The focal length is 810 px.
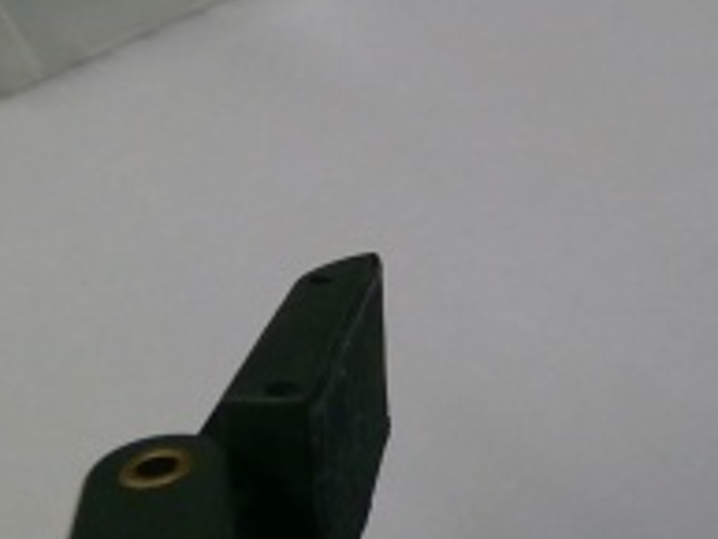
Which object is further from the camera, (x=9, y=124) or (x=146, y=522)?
(x=9, y=124)

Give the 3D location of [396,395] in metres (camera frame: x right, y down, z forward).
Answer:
(0.011, 0.034, 0.220)

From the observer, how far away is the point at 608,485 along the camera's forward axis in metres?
0.185

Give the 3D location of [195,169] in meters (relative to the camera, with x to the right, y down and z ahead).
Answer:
(-0.061, -0.038, 0.322)

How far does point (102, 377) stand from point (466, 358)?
0.353 ft

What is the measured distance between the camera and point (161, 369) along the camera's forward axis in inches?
9.78

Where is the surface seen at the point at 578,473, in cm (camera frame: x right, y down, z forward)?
(5.3, 4.9, 18.9)

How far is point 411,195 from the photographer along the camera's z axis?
11.12 inches

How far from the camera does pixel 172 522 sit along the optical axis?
0.064m

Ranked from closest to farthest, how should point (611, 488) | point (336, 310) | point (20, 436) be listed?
1. point (336, 310)
2. point (611, 488)
3. point (20, 436)

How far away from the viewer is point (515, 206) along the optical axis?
26.6cm

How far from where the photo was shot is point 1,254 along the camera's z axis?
30.8cm

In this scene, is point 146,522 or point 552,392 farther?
point 552,392

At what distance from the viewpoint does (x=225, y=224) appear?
0.959ft

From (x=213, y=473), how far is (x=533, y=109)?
261 mm

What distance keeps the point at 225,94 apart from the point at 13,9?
3.99 inches

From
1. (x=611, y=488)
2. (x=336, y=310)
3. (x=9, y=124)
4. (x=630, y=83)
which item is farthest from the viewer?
(x=9, y=124)

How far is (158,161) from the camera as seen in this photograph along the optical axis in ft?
1.089

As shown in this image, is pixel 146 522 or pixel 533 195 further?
pixel 533 195

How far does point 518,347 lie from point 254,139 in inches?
6.13

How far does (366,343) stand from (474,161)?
206mm

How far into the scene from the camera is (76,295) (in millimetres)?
282

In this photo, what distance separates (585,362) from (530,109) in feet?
0.419
